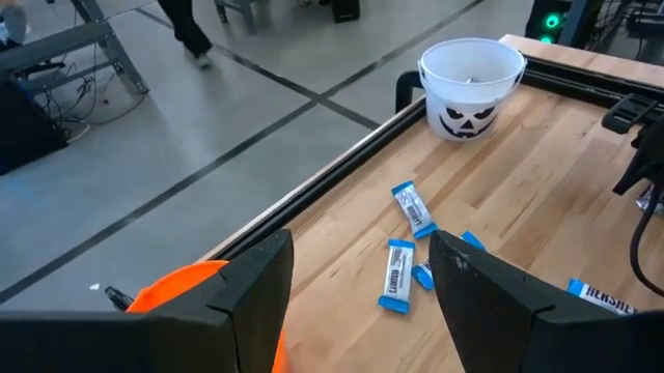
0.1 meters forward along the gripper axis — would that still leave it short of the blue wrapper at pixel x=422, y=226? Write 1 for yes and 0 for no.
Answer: 1
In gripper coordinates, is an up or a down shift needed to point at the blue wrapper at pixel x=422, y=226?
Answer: For pointing at the blue wrapper at pixel x=422, y=226, the required vertical shift in the gripper's own frame is down.
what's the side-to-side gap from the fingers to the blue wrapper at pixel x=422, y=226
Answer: Laterally, the blue wrapper at pixel x=422, y=226 lies away from the gripper tips by 0.104 meters right.
